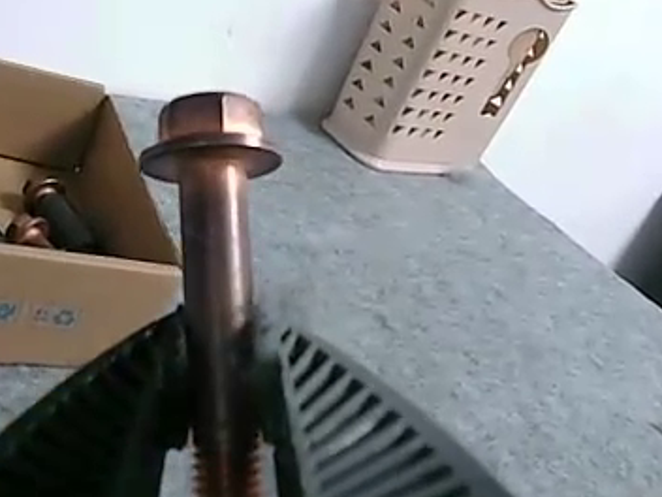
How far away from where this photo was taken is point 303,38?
0.626m

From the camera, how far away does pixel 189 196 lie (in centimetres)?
12.1

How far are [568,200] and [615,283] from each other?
0.364 meters

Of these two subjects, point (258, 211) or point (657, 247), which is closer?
point (258, 211)

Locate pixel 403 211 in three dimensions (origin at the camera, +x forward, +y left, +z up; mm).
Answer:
(599, -50, 26)

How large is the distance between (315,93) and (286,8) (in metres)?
0.089

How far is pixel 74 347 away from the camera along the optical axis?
312 mm

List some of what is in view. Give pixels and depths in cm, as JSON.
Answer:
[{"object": "beige holder", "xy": [444, 76], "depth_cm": 62.5}, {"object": "copper bolt", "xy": [213, 245], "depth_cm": 11.9}]

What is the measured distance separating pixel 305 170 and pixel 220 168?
466mm

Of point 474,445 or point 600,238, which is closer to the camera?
point 474,445

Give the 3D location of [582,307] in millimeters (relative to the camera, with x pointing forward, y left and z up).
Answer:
(600, -169, -40)

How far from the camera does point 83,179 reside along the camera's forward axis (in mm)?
418

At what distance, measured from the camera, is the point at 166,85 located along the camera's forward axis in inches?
22.42

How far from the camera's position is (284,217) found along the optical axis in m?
0.509

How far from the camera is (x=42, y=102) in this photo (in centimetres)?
40.1

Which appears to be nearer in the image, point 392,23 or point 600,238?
point 392,23

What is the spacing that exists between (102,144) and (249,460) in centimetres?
31.7

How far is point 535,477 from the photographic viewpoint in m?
0.403
